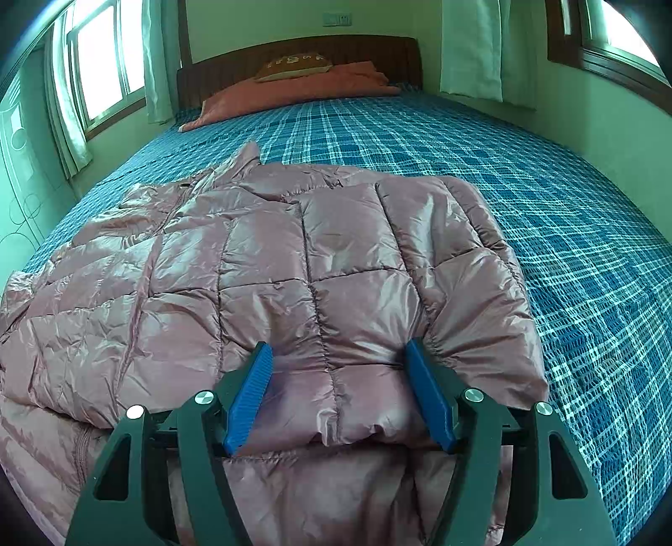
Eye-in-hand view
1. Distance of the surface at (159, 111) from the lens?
99.2 centimeters
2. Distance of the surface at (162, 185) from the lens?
26.6 centimeters
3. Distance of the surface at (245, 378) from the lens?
8.2 centimeters
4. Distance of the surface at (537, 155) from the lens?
33.5 centimeters
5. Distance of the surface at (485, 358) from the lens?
9.4 centimeters
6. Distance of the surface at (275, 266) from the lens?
13.8 centimeters
